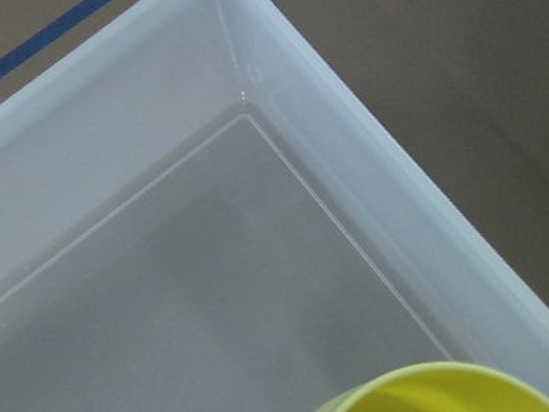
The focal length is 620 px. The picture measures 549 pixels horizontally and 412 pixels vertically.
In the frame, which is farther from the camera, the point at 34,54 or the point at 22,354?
the point at 34,54

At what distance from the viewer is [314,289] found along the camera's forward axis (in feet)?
0.91

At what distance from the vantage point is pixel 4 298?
28.6cm

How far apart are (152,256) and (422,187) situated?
0.476 ft

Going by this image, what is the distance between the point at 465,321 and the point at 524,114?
0.345 ft

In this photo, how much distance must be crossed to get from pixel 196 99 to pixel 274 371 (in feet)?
0.41

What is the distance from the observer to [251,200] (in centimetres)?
28.8

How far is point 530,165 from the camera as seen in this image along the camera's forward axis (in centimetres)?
28.2

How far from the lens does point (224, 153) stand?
294mm

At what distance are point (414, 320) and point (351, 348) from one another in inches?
1.16

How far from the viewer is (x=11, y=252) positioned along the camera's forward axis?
0.928 ft

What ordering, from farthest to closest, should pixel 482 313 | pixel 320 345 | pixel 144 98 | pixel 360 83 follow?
pixel 360 83, pixel 320 345, pixel 144 98, pixel 482 313

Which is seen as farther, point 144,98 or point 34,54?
point 34,54

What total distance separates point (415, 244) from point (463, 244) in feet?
0.16

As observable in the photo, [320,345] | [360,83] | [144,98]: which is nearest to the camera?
[144,98]

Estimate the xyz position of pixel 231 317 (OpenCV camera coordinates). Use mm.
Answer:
(-19, 49, 277)

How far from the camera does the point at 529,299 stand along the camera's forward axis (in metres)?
0.18

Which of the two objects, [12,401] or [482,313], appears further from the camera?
[12,401]

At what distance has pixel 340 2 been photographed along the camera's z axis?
12.10 inches

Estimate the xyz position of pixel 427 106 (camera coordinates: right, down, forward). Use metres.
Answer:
(0.071, -0.046, 0.292)

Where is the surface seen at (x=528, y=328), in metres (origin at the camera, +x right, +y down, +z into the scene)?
(0.073, 0.035, 0.186)

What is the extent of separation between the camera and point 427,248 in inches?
8.77
